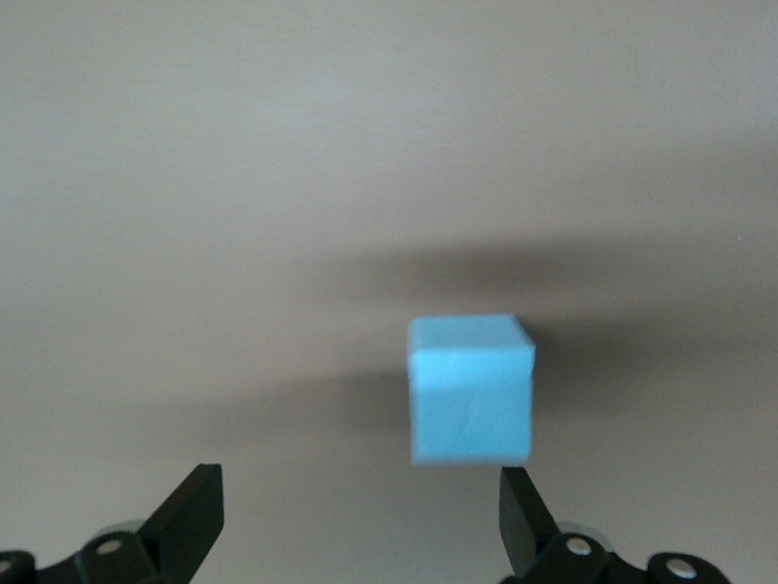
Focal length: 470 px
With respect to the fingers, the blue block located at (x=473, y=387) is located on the right.
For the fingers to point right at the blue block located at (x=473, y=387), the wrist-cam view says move up.
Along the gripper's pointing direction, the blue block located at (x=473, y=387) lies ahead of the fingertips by 2.3 in.
